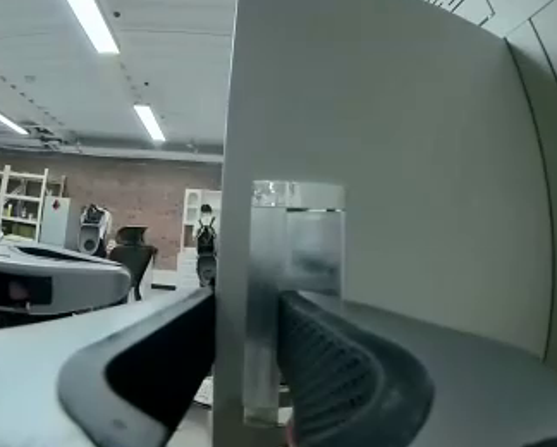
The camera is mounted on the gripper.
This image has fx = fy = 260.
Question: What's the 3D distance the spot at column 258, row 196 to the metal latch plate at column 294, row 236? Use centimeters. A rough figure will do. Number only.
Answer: 2

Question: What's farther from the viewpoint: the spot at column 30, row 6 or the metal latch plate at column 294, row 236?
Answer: spot at column 30, row 6

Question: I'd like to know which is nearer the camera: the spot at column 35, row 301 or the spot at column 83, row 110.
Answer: spot at column 35, row 301

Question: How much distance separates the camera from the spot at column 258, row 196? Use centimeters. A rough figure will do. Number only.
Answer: 11

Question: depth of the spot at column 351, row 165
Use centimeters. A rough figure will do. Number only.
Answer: 11

